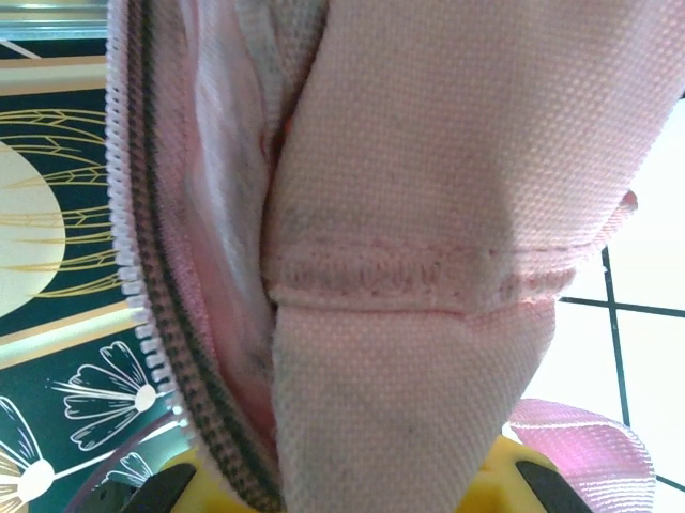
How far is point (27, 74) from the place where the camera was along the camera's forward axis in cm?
55.8

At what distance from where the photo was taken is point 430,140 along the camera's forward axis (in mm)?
59

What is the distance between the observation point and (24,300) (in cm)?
57.3

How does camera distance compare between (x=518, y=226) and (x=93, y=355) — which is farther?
(x=93, y=355)

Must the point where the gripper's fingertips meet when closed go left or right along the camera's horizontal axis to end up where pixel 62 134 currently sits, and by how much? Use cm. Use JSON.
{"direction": "left", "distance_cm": 39.0}

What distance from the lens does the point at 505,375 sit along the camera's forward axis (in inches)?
2.39

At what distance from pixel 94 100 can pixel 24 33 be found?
10.4cm

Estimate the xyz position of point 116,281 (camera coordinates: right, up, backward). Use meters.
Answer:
(-0.336, -0.031, -0.625)

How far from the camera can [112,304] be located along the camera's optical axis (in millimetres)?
626

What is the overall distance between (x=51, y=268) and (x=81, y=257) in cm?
4.0

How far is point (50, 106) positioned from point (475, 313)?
696 millimetres

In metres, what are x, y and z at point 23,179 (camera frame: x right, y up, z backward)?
(-0.430, 0.111, -0.563)

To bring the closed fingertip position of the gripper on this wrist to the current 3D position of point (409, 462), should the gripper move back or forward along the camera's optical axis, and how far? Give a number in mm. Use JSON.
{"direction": "back", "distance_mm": 37}

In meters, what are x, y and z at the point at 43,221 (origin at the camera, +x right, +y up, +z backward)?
(-0.412, 0.054, -0.578)

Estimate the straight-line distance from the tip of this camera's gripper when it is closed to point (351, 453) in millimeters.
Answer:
40

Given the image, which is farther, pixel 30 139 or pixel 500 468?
pixel 30 139

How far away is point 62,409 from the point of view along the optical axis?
1.977 feet

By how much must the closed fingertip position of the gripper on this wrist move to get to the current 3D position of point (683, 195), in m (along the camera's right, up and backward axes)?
(0.149, 0.064, -0.093)

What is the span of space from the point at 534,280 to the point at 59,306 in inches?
26.97

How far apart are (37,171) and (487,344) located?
0.685 m

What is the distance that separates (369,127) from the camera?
0.186 ft

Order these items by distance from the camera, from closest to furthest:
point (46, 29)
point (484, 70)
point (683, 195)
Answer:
1. point (484, 70)
2. point (683, 195)
3. point (46, 29)

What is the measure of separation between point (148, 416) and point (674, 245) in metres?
0.700

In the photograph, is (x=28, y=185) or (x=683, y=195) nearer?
(x=683, y=195)

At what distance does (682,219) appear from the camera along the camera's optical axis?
18.8 centimetres

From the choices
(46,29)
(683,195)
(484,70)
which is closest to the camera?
(484,70)

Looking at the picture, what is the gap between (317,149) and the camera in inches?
2.23
